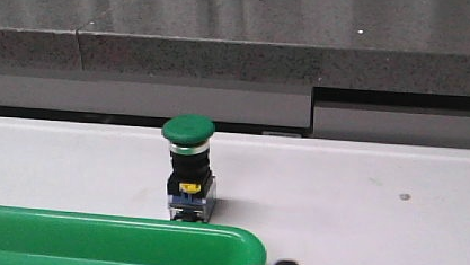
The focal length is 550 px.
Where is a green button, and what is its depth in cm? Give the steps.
Location: (189, 129)
Endpoints: (162, 130), (214, 130)
Size in the image = 214 - 162 = 52 px
Real size ~ 3.7 cm
Distance from the camera = focal length * real size / size in the image = 550 * 3.7 / 52 = 39.1 cm
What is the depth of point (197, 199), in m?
0.41
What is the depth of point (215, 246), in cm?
37.3
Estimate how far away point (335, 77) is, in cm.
50.9
